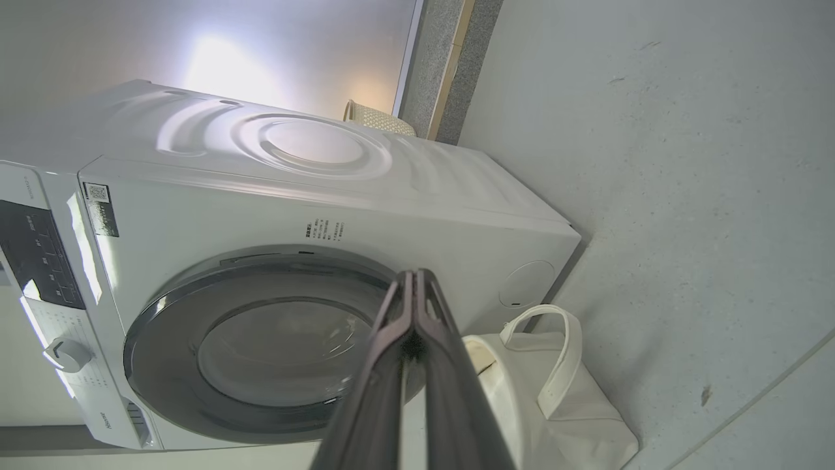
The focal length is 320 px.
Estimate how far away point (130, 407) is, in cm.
52.1
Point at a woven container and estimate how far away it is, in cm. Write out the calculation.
Pixel: (378, 119)
Edges: (345, 109), (411, 126)
Span in pixels = sqrt((411 - 345)^2 + (126 - 109)^2) = 68 px
Actual span: about 23.8 cm
Distance = focal length * actual span / span in pixels = 320 * 23.8 / 68 = 112.0 cm
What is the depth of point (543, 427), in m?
0.39
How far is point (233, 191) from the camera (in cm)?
37.9
